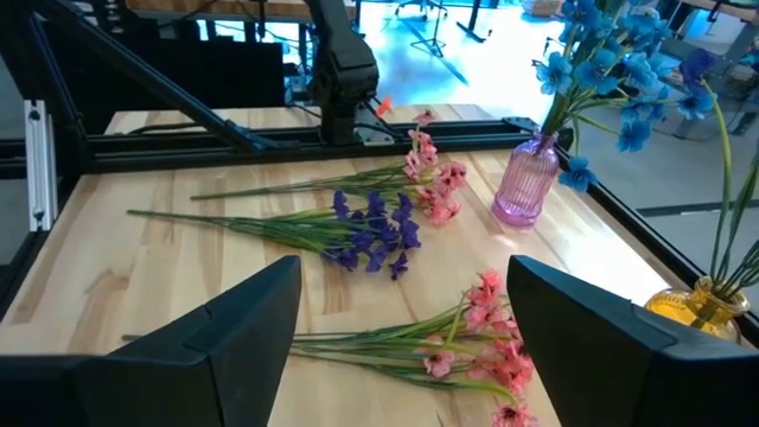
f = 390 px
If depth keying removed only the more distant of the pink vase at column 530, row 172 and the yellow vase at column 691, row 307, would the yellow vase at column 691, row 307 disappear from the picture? No.
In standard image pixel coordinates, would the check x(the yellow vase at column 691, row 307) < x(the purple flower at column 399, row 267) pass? No.
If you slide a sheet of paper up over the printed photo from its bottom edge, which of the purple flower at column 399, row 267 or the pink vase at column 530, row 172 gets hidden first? The purple flower.
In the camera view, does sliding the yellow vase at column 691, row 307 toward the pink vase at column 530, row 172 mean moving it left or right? Left.
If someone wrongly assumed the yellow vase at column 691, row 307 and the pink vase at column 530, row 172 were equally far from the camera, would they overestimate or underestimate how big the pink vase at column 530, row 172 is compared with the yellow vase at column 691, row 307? Underestimate.
